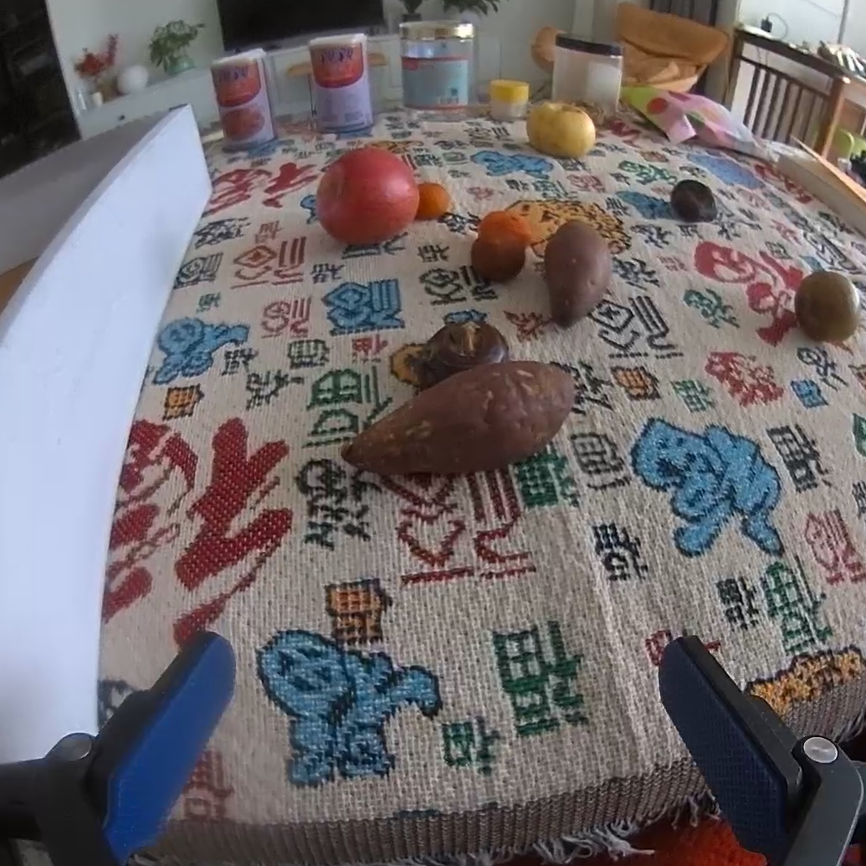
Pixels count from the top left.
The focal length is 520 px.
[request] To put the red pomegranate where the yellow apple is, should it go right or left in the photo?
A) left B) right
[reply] B
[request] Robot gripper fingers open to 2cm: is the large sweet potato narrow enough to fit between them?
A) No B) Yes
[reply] A
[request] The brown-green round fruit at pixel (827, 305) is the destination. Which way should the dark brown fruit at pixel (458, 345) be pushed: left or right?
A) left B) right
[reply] B
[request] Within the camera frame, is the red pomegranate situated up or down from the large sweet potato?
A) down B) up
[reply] B
